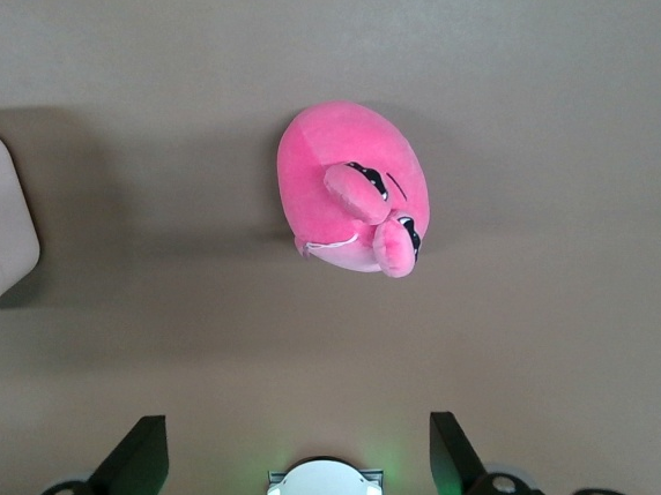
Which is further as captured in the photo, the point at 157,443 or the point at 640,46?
the point at 640,46

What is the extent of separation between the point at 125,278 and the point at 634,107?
0.661m

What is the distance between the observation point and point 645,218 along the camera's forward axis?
0.560 meters

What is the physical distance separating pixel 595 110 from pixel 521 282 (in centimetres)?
22.5

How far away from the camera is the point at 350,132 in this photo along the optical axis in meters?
0.417

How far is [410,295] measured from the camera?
60.2 cm

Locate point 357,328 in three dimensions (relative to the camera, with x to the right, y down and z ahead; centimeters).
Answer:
(3.8, 11.3, 62.0)

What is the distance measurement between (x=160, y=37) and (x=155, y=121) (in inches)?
3.58

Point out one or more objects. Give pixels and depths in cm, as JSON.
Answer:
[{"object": "toy", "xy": [356, 187], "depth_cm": 34.9}]

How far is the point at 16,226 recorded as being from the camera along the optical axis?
516 millimetres

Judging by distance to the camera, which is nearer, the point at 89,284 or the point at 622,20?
the point at 622,20

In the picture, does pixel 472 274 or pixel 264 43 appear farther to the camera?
pixel 472 274

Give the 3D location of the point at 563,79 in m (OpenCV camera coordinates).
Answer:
(0.262, -0.190, 0.504)

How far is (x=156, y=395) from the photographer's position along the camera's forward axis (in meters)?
0.663

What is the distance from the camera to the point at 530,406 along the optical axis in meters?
0.664

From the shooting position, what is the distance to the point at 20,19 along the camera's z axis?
48.6cm

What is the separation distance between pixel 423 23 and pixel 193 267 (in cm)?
40.1

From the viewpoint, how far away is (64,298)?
606 mm
